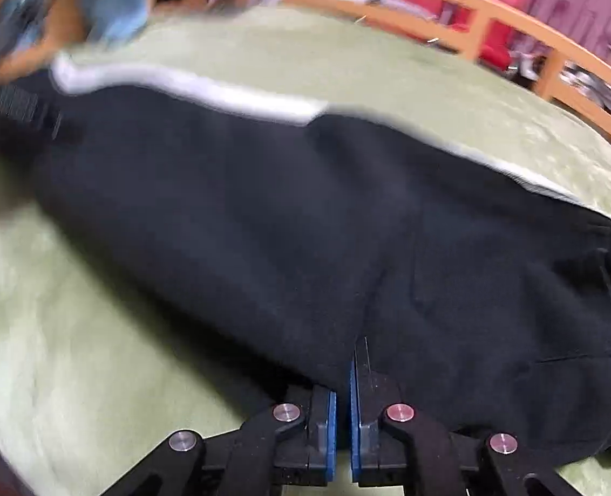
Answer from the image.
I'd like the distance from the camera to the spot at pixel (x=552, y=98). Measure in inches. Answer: 30.6
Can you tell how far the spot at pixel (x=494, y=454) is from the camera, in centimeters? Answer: 5.6
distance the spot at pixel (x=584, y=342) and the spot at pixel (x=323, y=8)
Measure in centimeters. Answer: 119.7
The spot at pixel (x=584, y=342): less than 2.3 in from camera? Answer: Nope
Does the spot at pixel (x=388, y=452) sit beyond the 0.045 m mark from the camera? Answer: Yep
